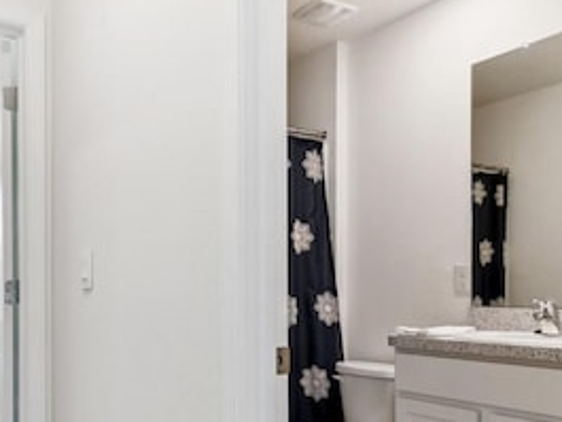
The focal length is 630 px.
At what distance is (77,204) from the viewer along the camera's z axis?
196 cm

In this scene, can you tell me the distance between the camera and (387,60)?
3.28m

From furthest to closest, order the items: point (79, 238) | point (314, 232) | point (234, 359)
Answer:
point (314, 232) → point (79, 238) → point (234, 359)

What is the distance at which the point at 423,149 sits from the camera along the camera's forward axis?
3072 mm

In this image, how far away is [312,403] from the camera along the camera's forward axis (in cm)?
303

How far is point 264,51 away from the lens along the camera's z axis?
1.30m

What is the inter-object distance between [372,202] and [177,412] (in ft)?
6.72

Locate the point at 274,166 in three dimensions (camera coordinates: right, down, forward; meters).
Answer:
(-0.02, -0.08, 1.29)

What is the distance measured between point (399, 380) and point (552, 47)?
138 centimetres

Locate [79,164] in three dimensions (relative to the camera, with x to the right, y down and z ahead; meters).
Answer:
(-0.64, -0.14, 1.97)

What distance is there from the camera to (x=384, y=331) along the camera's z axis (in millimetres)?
3126

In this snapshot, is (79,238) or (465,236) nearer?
(79,238)

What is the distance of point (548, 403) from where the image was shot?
194 centimetres

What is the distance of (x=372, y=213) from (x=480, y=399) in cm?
132

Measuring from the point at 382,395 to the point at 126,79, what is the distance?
74.0 inches

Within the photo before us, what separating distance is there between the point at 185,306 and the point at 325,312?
5.92 ft

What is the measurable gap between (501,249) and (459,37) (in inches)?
37.2

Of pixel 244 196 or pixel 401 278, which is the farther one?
pixel 401 278

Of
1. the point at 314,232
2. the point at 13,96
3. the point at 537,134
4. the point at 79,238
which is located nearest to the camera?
the point at 79,238

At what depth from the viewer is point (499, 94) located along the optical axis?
2803mm

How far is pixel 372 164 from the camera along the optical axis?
330 centimetres

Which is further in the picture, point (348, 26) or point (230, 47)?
point (348, 26)

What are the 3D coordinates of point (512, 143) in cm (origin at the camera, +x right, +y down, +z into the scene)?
(90, -25, 275)
